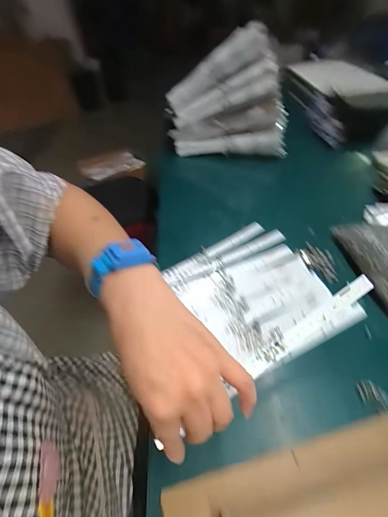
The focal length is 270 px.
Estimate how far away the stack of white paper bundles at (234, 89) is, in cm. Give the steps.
Edge pixels: (251, 21), (251, 155)
Actual size ≈ 40.3 cm
Size in the image = 155 − 21 = 134 px
Depth = focal length × actual size ÷ size in the image = 270 × 40.3 ÷ 134 = 81.2 cm
